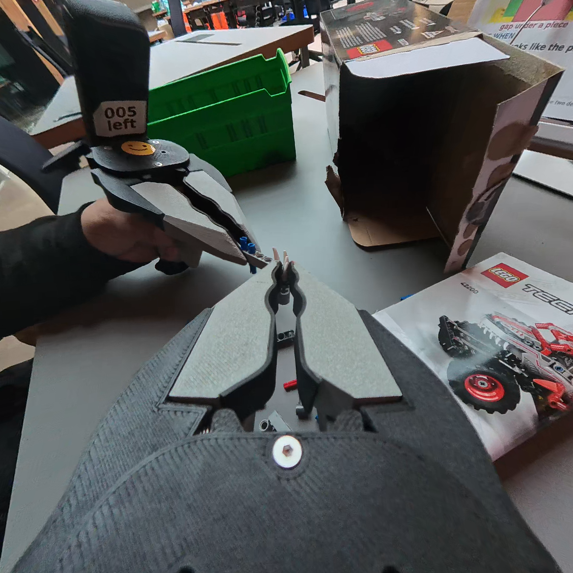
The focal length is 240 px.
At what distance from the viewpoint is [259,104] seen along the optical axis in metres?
0.324

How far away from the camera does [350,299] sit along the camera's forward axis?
0.222 metres

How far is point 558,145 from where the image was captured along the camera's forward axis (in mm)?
188

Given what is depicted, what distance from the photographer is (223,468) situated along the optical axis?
47 millimetres

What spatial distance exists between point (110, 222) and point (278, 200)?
203 millimetres

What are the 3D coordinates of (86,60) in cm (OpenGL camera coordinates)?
(-12.7, 14.4, -15.3)

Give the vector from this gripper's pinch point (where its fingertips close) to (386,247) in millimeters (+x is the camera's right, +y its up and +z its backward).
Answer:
(104, 26, -97)

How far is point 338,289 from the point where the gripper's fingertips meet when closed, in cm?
9.5

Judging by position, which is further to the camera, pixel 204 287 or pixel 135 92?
pixel 204 287

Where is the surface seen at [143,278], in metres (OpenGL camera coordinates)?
(-0.181, 0.010, -0.304)

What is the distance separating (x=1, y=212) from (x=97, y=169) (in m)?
3.784

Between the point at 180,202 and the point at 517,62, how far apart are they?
0.220 metres

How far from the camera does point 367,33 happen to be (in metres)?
0.212

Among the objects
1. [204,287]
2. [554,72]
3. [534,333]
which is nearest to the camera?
[554,72]

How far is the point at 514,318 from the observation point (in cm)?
15.8

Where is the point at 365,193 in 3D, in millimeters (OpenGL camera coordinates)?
(100, 118, -305)

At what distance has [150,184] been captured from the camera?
0.184m

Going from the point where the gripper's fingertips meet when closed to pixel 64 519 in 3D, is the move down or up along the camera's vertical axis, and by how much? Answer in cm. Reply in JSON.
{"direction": "down", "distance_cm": 5.6}

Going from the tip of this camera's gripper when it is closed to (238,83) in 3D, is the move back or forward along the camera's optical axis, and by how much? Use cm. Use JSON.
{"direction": "forward", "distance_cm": 30.7}

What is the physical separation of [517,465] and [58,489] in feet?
1.012

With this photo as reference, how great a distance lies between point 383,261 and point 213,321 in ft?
0.651

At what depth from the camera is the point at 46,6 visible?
3766 mm

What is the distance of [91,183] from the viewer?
1.686ft

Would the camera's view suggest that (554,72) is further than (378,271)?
No

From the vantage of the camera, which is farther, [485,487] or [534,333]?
[534,333]

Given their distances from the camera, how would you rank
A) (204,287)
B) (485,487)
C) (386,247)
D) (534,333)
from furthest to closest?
(204,287)
(386,247)
(534,333)
(485,487)

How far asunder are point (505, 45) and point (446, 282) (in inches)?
5.77
